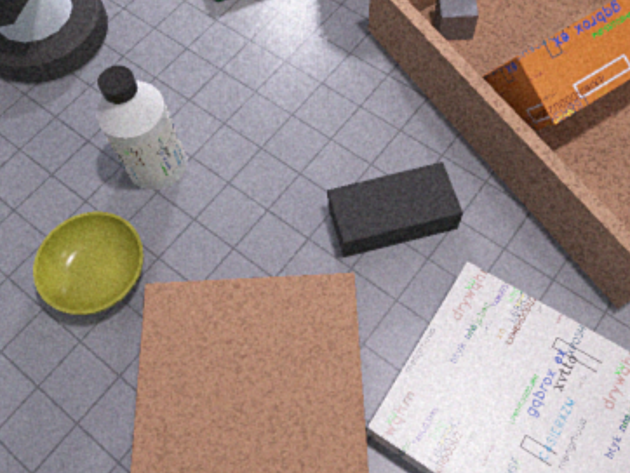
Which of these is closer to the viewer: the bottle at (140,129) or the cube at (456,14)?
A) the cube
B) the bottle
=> B)
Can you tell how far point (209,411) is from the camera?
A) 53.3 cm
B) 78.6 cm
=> A)
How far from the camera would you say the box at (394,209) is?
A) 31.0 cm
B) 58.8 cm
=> B)
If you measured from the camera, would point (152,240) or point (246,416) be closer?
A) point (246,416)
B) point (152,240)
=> A)
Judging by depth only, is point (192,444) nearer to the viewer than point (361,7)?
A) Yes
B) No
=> A)
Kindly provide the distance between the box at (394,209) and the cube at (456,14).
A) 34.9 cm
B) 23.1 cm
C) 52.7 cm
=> B)
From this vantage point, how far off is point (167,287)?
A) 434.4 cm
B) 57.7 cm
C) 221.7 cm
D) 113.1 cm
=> B)
